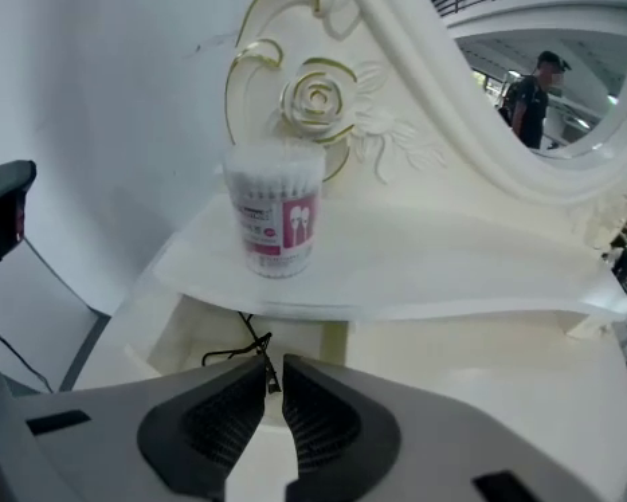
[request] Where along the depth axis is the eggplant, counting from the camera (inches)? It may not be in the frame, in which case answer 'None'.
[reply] None
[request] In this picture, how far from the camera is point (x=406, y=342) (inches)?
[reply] 8.3 inches
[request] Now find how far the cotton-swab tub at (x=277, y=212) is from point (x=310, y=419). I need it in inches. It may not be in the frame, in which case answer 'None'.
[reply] 3.9 inches
